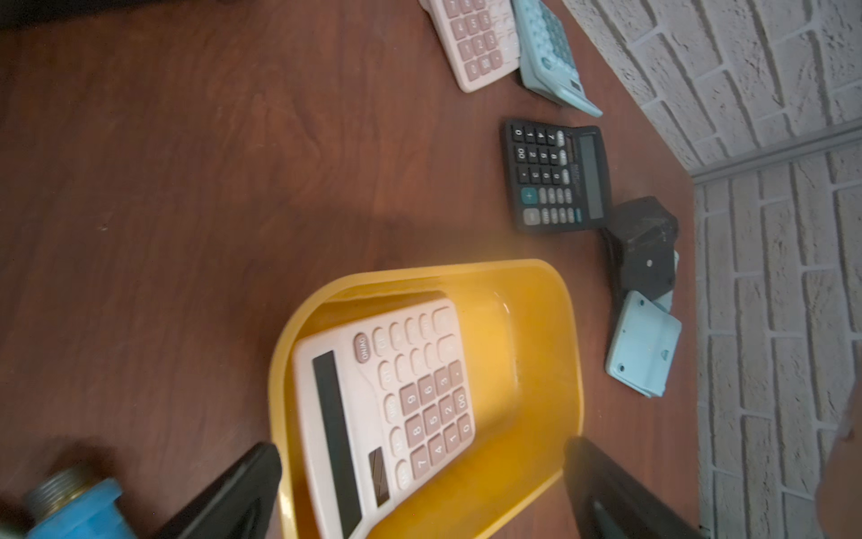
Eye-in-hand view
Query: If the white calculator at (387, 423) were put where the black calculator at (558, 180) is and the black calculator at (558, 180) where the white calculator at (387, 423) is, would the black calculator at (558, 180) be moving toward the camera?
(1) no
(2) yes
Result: (2)
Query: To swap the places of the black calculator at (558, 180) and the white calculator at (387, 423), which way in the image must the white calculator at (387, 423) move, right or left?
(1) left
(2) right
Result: (2)
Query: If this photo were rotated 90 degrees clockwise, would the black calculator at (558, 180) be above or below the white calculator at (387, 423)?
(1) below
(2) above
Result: (1)
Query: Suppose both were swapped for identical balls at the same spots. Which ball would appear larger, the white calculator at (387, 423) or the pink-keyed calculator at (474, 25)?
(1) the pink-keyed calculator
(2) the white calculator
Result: (2)
